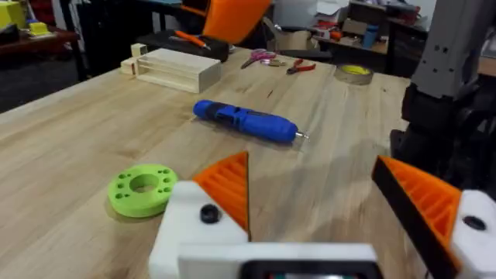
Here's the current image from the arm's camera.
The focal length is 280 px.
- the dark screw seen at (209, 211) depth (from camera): 6.1 inches
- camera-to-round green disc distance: 15.4 inches
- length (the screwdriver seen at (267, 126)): 9.0 inches
